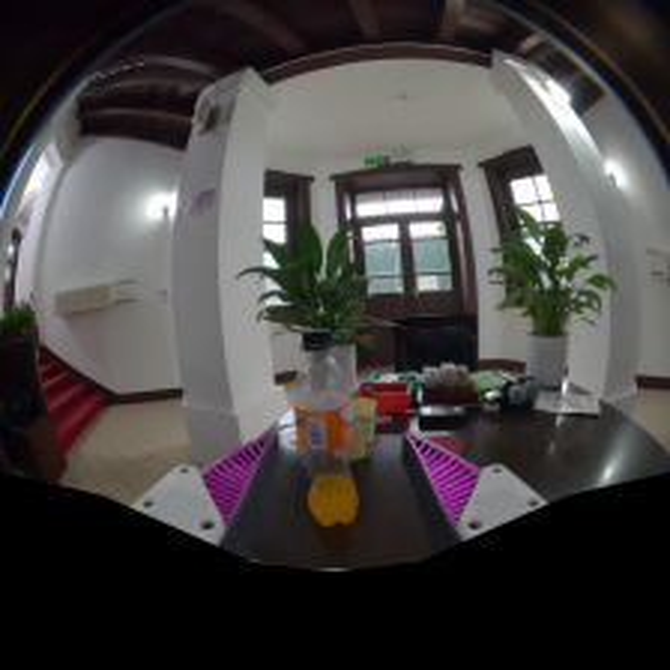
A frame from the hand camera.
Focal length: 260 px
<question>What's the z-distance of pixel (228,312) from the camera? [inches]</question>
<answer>52.6 in from the camera.</answer>
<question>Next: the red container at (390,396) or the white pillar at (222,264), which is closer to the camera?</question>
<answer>I'd say the red container.</answer>
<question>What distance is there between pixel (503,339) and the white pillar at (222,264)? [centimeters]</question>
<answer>About 359.0 cm apart.</answer>
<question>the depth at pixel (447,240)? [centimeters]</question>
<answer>It's roughly 352.6 cm from the lens.</answer>
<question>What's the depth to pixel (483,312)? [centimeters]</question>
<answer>About 321.8 cm.</answer>
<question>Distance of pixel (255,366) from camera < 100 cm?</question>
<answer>No</answer>
